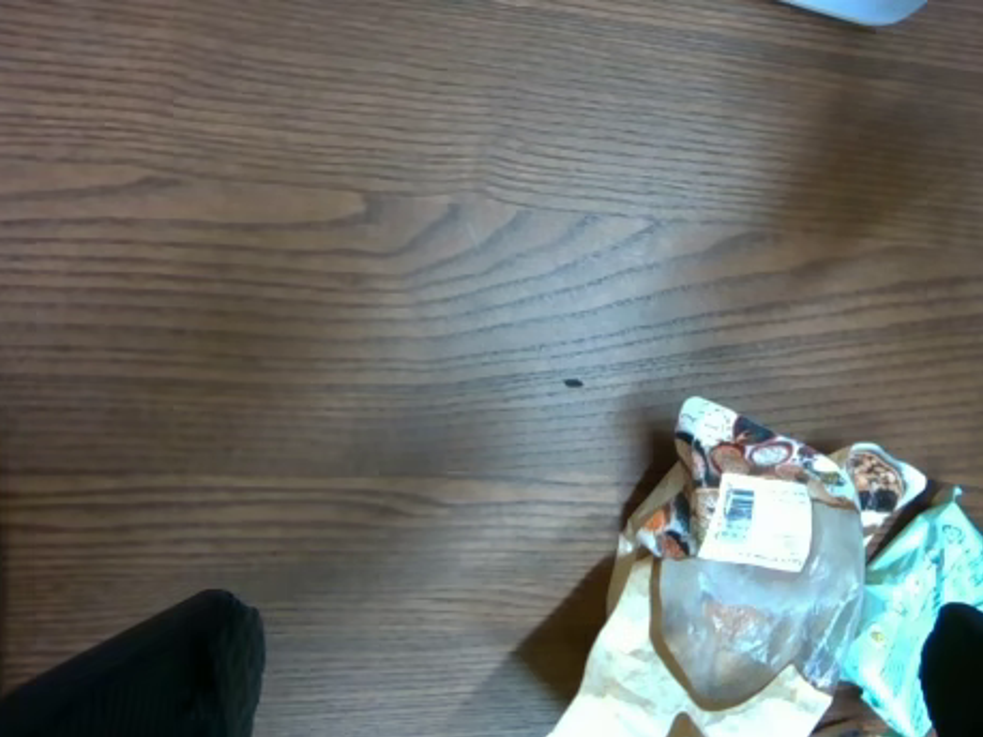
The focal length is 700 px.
1. Operator question: is the white label seen at 759,534 on the right of the gripper?
Options: Yes | No
Yes
2. How far does the camera sit from the white label seen at 759,534?
Options: 29.0 centimeters | 19.0 centimeters
29.0 centimeters
